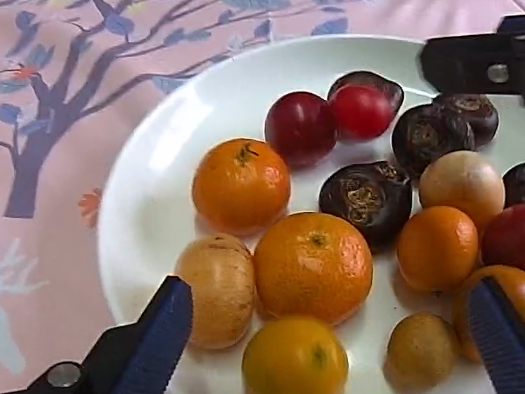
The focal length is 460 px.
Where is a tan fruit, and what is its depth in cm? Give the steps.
Position in the image: (218, 267)
Edge pixels: (208, 236), (230, 346)
Span in the image = √((230 − 208)² + (346 − 236)²) = 112 px
Physical span ≈ 4.1 cm
Depth = focal length × physical span ÷ span in the image = 460 × 4.1 ÷ 112 = 16.8 cm
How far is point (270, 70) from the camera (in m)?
0.28
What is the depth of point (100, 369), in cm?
7.7
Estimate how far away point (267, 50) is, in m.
0.28
